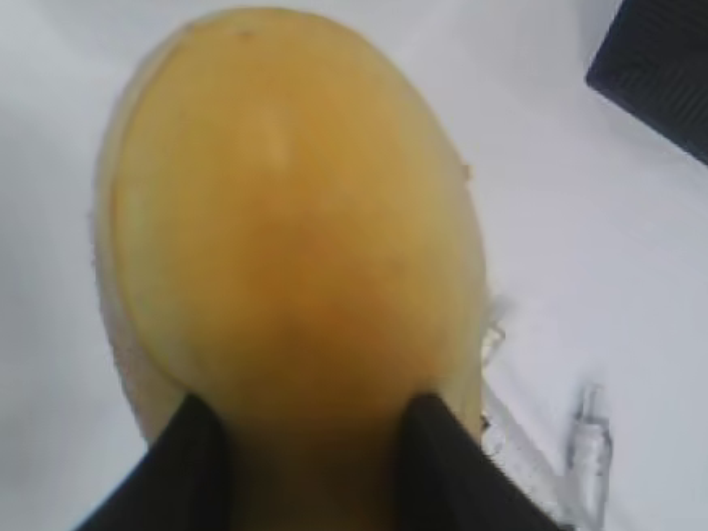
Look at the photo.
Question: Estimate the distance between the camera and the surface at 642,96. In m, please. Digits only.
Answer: 0.273

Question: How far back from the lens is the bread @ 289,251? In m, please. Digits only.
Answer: 0.097

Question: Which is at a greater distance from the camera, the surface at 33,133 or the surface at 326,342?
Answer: surface at 33,133

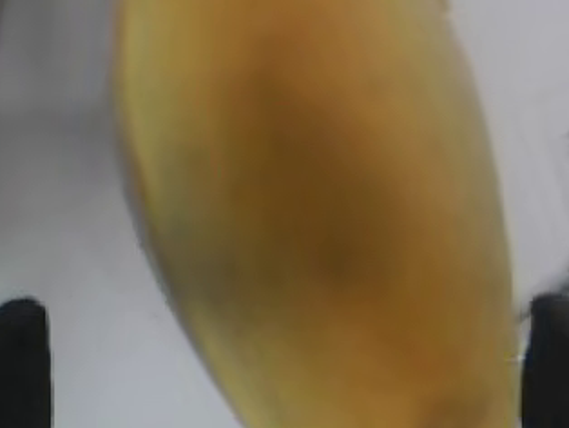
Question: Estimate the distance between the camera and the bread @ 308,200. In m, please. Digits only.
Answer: 0.123

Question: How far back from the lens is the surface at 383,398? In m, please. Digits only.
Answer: 0.134

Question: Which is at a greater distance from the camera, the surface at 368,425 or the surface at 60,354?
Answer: surface at 60,354

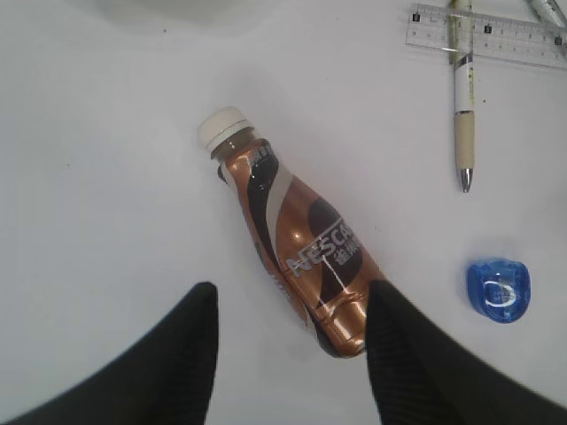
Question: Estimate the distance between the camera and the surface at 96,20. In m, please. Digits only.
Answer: 0.297

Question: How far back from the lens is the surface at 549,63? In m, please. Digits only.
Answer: 0.305

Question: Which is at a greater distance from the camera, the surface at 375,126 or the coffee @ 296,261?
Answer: surface at 375,126

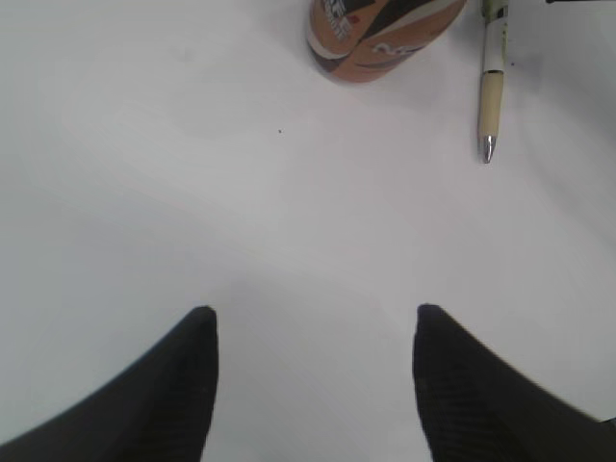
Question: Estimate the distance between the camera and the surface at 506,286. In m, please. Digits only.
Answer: 0.299

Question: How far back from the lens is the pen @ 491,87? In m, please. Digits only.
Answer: 0.287

